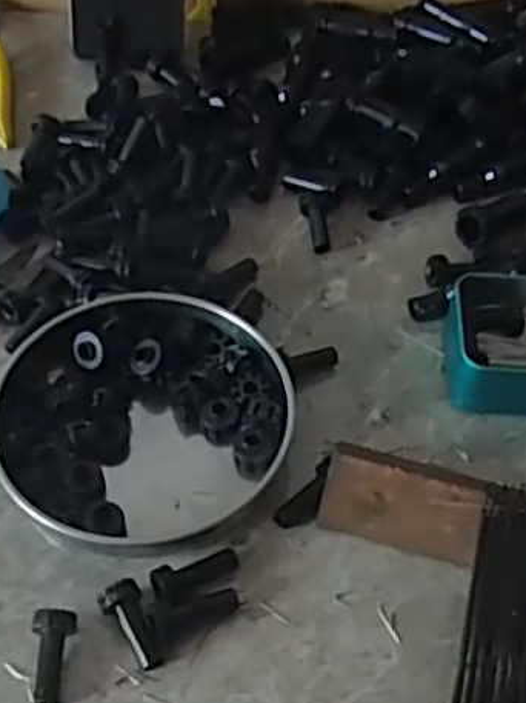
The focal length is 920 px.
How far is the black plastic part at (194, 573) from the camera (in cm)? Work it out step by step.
Opposite edges: (152, 590), (239, 565)
Real size ~ 3.9 cm
Size in the image = sqrt((239 - 152)**2 + (590 - 565)**2) = 91 px
Distance = focal length * real size / size in the image = 920 * 3.9 / 91 = 39.4 cm
